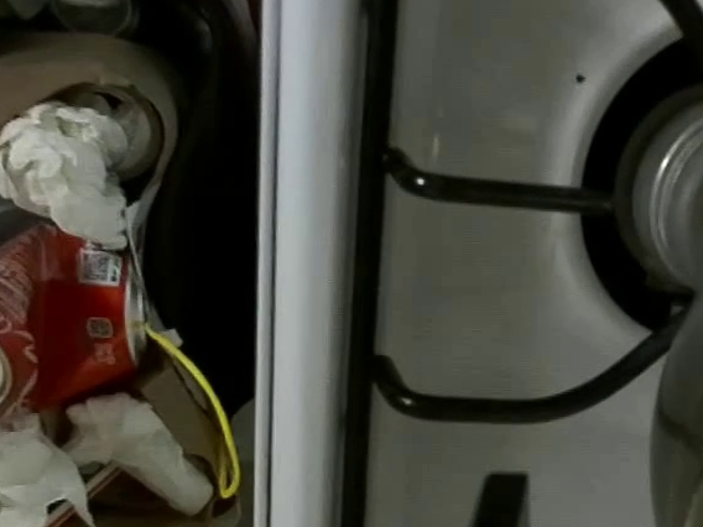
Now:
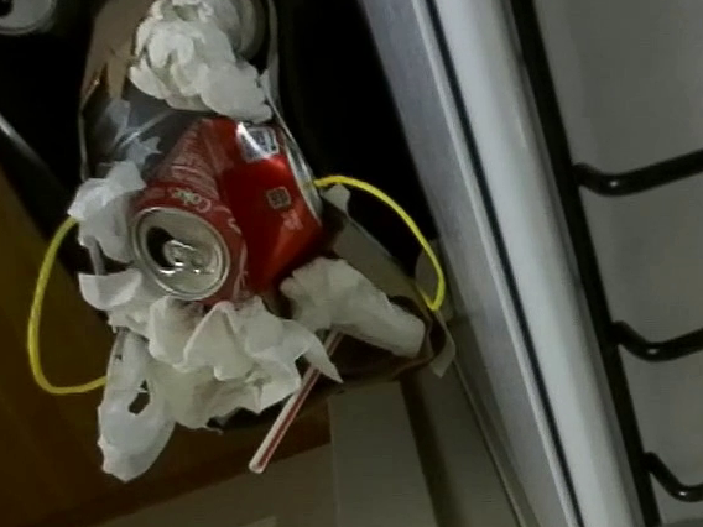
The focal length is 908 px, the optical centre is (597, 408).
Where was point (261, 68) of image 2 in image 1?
[133, 197]
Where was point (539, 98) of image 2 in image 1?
[344, 472]
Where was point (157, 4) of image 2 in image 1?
[39, 108]
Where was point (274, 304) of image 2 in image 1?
[53, 425]
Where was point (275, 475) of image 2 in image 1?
hidden
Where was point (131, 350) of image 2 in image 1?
out of view
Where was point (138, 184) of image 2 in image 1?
out of view
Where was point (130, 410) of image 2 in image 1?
out of view
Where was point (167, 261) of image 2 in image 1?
out of view
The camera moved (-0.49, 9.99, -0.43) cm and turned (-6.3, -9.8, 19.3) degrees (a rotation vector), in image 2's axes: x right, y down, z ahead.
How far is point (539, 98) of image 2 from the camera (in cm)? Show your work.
In image 1: (344, 472)
Lens distortion: small
Corrected for the turn = (344, 472) rotated by (6.3, 9.8, -19.3) degrees = (521, 425)
Parallax in y = 425 - 98 = 327 px
Pixels from centre = 425 - 408 = 17 px
Depth = (focal length × move down - pixels from centre × move ahead) / parallax = (908 × 9.99 - 17 × (-0.43)) / 327 = (9070.92 - (-7.31)) / 327 = 9078.23 / 327 = 27.8 cm
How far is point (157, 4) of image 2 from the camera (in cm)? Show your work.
In image 1: (39, 108)
Lens distortion: small
Corrected for the turn = (39, 108) rotated by (6.3, 9.8, -19.3) degrees = (142, 196)
Parallax in y = 196 - 4 = 192 px
Pixels from centre = 196 - 408 = -212 px
Depth = (focal length × move down - pixels from centre × move ahead) / parallax = (908 × 9.99 - (-212) × (-0.43)) / 192 = (9070.92 - 91.16) / 192 = 8979.76 / 192 = 46.8 cm
